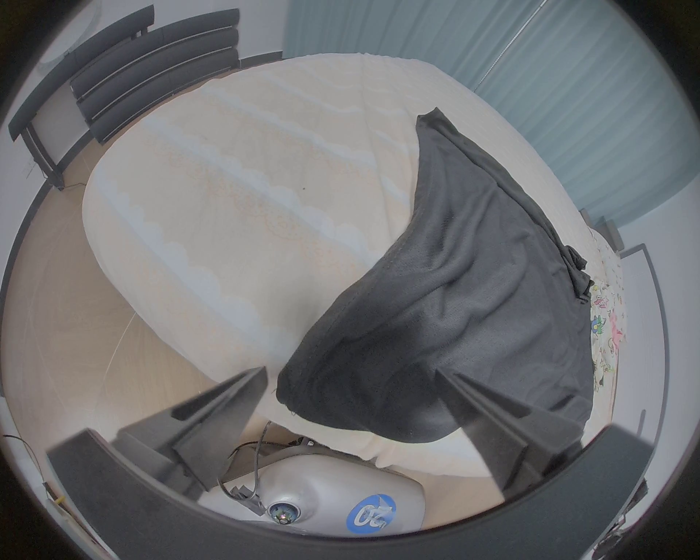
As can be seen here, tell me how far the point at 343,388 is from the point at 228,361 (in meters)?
0.066

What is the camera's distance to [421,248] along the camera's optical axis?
0.126 metres

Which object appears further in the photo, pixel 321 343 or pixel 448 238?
pixel 448 238

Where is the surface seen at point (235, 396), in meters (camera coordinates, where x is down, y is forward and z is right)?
(0.048, 0.063, -0.047)

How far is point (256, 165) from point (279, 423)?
0.180 m

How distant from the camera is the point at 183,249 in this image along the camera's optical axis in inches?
3.63

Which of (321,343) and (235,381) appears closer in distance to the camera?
(235,381)

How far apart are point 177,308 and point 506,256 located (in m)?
0.288

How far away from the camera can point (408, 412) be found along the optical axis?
3.83 inches

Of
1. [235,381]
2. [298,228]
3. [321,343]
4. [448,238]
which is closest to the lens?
[235,381]

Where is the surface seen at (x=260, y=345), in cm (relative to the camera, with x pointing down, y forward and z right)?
(3.5, 9.3, -4.8)

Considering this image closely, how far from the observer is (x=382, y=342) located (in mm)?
105

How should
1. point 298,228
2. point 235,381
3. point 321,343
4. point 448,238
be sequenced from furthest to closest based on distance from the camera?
point 448,238, point 298,228, point 321,343, point 235,381

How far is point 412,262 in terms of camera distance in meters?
0.120

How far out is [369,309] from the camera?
0.104 m

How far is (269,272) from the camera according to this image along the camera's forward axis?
104 mm

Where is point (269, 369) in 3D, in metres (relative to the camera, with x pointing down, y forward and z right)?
(0.049, 0.092, -0.043)

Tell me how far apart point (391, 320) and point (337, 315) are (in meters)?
0.033

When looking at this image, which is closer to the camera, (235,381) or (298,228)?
(235,381)

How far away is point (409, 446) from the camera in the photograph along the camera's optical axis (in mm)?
101

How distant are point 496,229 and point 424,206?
0.353 ft

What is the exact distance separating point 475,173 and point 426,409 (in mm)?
265

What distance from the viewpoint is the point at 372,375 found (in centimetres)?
9.9
